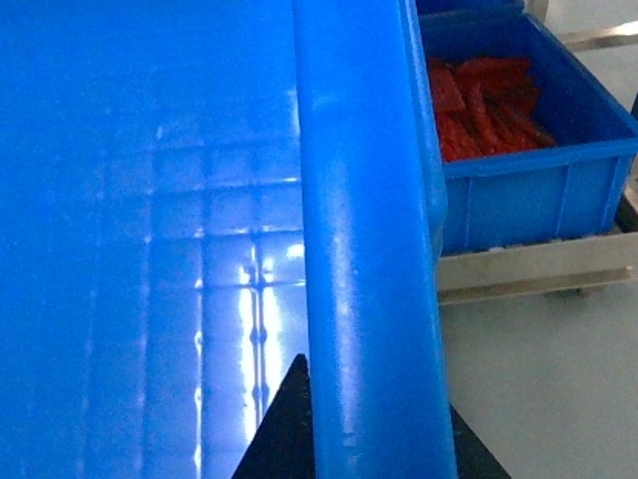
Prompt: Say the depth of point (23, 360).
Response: It's roughly 9.4 inches from the lens.

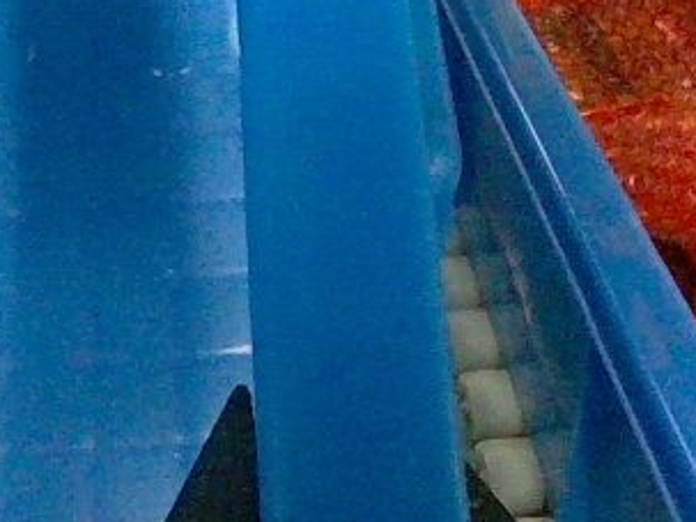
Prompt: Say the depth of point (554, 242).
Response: It's roughly 9.2 inches from the lens.

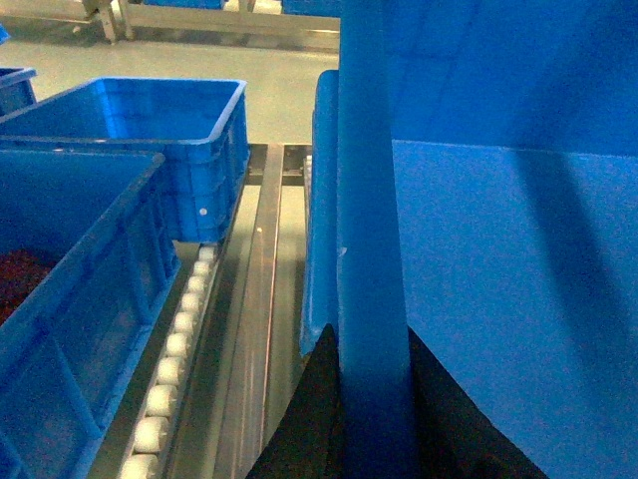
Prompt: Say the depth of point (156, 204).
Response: It's roughly 18.4 inches from the lens.

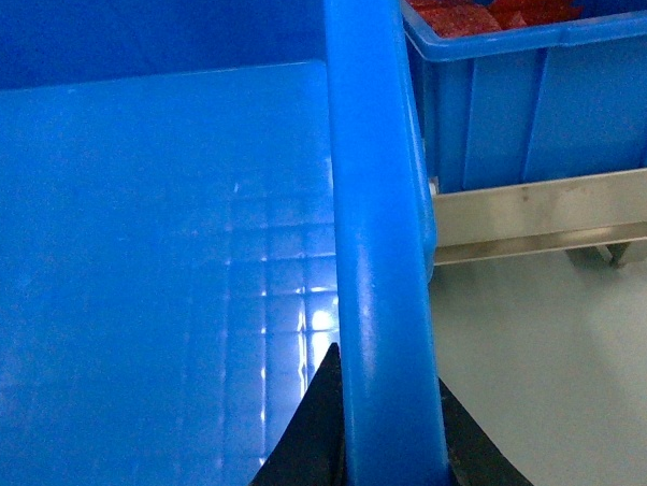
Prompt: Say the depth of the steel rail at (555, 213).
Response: It's roughly 19.3 inches from the lens.

